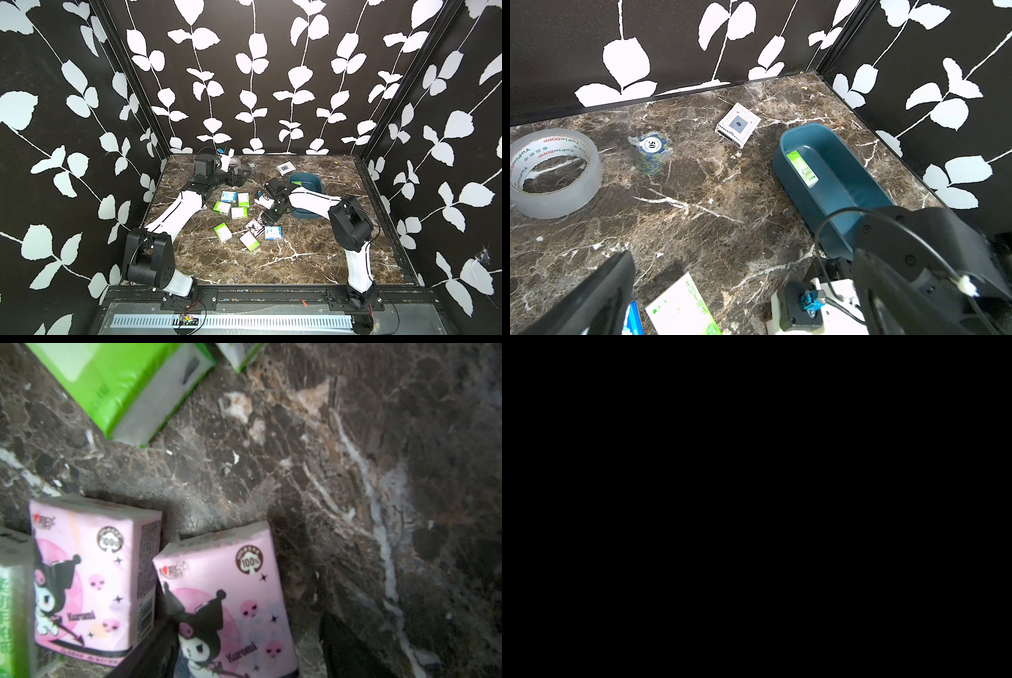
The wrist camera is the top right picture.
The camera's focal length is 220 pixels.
> Tell me how far into the scene the grey square at (737,124) sits, measured from the camera. No need to be exact.
It's 45 centimeters away.
> Tell me how far into the scene the dark teal storage box at (839,156) sits, measured from the camera. No need to be exact.
It's 47 centimeters away.
> What lateral offset do the fingertips have to make up to be aligned with the grey square at (737,124)? No need to be exact.
I'd say 2 centimeters to the left.
> Is the dark teal storage box at (839,156) to your left, gripper-wise?
No
